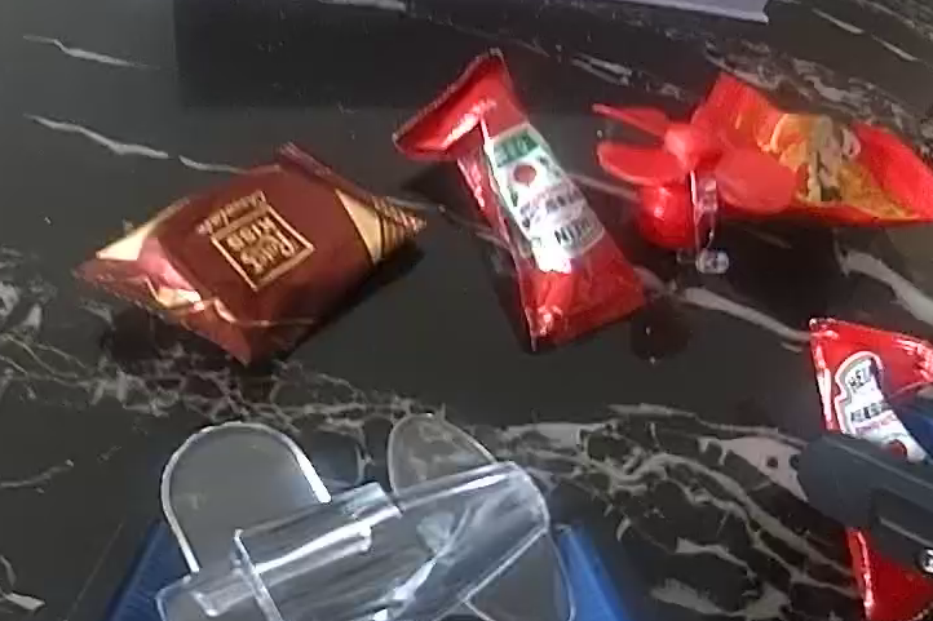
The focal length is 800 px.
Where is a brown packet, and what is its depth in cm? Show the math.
Location: (248, 261)
Opposite edges: (212, 187), (307, 332)
Span in pixels = √((307 - 212)² + (332 - 187)²) = 173 px
True span ≈ 3.8 cm
Distance = focal length × true span / span in pixels = 800 × 3.8 / 173 = 17.6 cm
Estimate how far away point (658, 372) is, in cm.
17.2
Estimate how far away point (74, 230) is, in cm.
17.8
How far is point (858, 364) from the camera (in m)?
0.144
